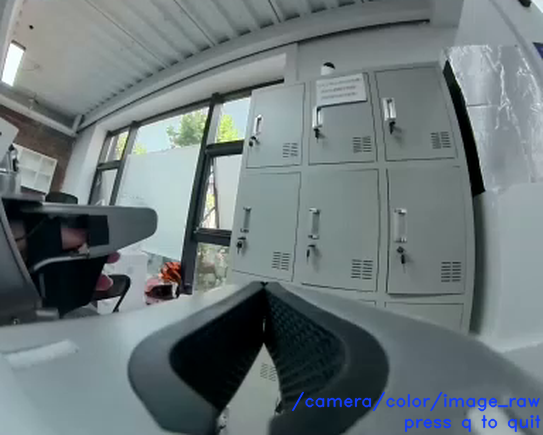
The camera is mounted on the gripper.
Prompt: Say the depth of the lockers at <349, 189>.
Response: roughly 73.7 cm

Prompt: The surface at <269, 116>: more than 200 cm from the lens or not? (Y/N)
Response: N

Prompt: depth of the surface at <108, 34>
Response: roughly 136.5 cm

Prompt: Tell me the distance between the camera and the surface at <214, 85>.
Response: roughly 192.2 cm

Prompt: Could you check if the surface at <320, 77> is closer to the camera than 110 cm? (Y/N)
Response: Y

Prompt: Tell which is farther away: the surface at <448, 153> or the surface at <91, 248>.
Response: the surface at <448, 153>

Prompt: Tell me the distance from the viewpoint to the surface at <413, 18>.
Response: roughly 98.9 cm

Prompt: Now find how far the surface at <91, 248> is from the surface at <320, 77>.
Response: roughly 103.1 cm

